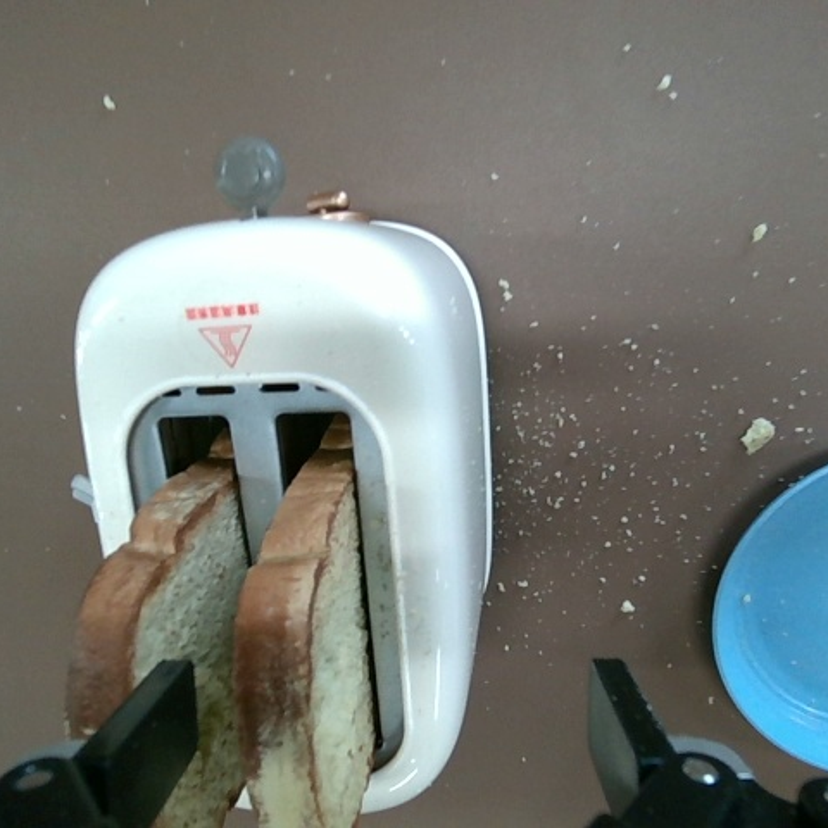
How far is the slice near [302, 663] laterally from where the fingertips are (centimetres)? Estimate: 2.2 centimetres to the left.
